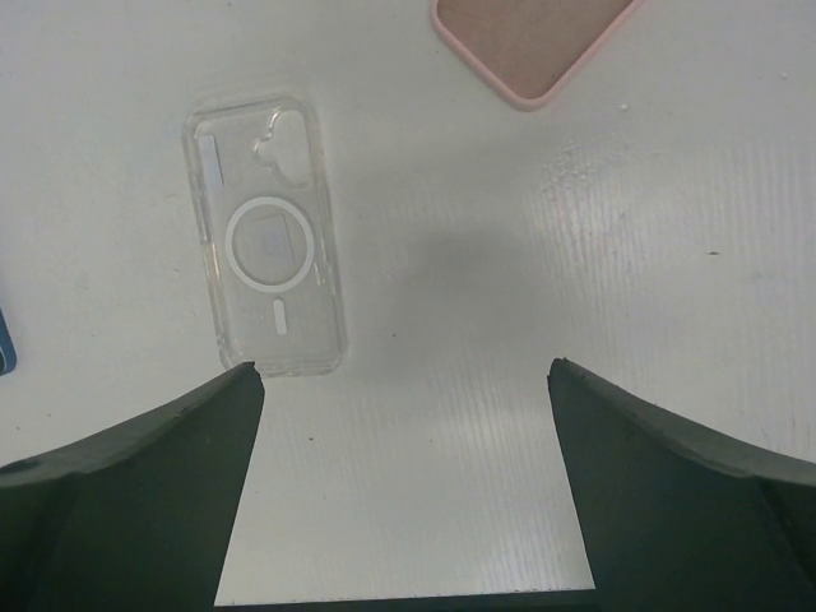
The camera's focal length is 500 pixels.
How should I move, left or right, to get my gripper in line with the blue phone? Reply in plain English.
Confirmed: left.
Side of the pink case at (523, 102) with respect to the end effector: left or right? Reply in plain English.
The answer is right.
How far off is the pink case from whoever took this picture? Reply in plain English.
Roughly 24.4 centimetres.
